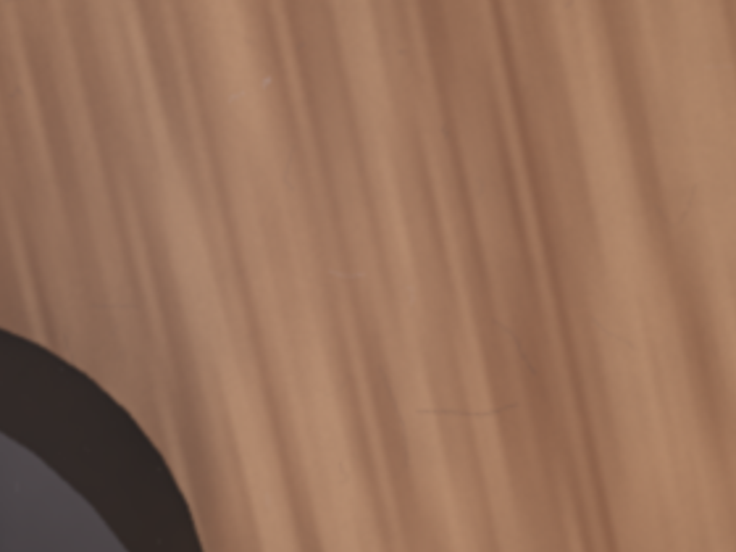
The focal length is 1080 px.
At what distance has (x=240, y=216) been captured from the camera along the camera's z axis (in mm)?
179

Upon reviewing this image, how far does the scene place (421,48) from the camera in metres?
0.179

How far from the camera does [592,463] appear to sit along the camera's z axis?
191mm

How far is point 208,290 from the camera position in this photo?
0.589ft

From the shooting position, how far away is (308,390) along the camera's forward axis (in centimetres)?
18.4

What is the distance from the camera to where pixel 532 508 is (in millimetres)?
191

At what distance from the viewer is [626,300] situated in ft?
0.618

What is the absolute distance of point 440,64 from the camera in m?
0.180

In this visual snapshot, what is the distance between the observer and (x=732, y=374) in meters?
0.192
